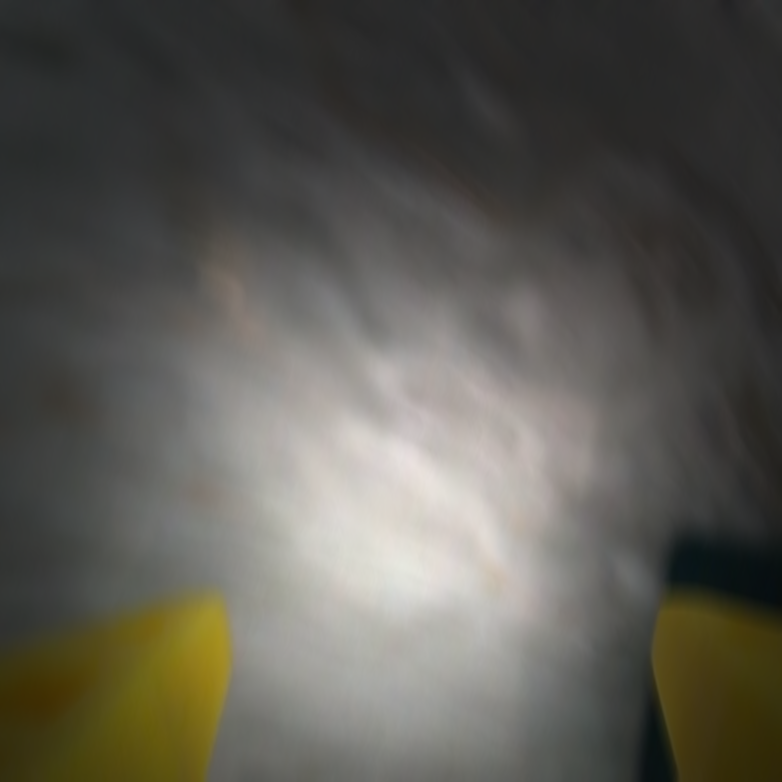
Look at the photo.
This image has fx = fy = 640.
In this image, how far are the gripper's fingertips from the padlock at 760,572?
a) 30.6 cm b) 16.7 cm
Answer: b
